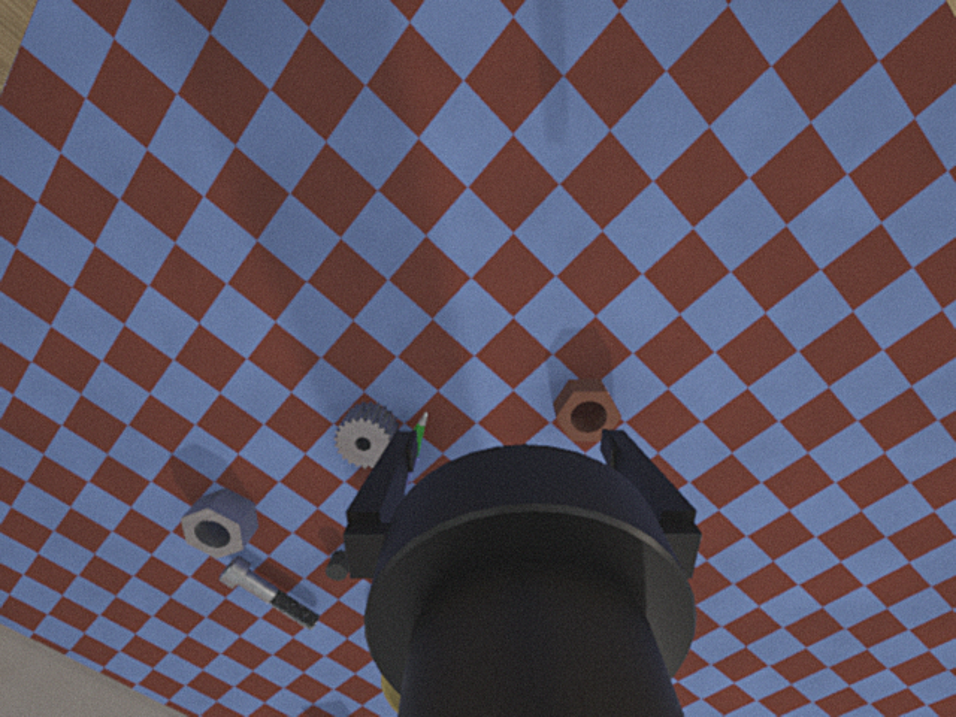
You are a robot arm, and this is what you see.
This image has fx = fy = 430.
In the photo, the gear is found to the left of the gripper.
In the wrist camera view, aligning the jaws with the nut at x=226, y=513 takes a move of 18.0 centimeters to the left and 9.3 centimeters down.
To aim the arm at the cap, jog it 11.3 centimeters to the left and 14.3 centimeters down.
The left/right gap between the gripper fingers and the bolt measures 17.0 centimeters to the left.
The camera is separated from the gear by 24.5 centimeters.
